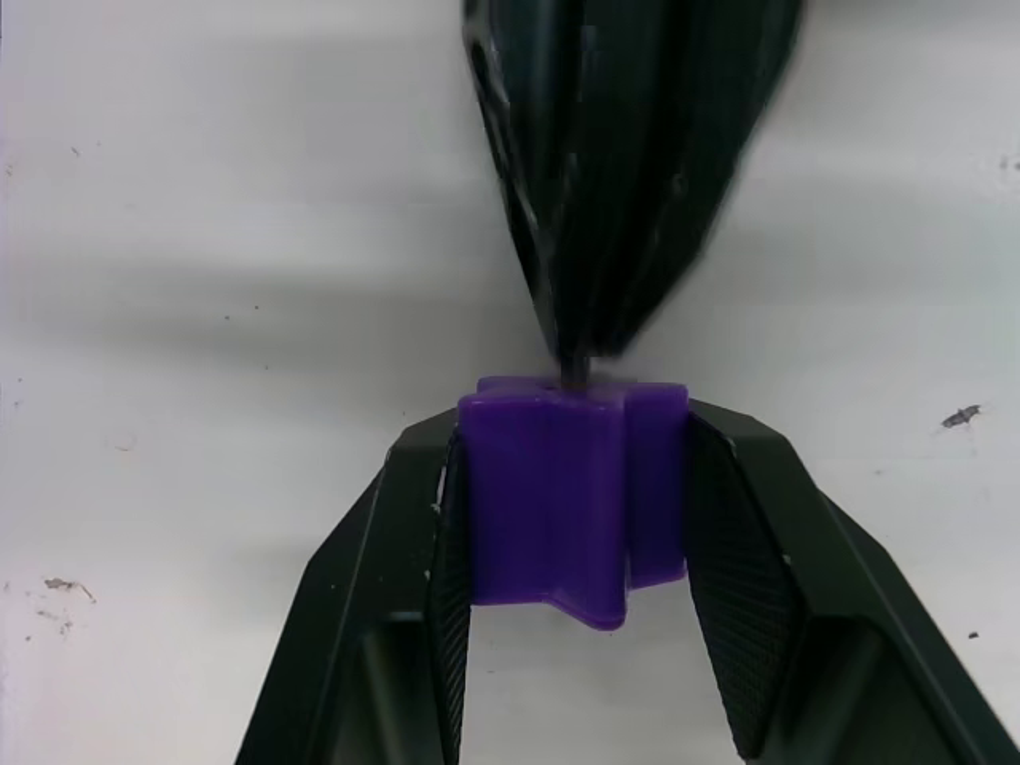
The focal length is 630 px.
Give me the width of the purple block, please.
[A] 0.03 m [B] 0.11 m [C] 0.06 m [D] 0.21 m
A
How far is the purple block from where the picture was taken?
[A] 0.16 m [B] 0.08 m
B
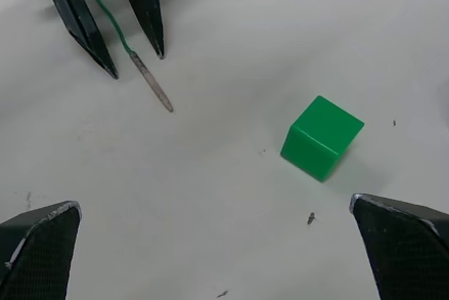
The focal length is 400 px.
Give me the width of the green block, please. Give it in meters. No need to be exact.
0.03 m
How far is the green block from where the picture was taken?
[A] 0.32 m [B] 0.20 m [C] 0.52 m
B
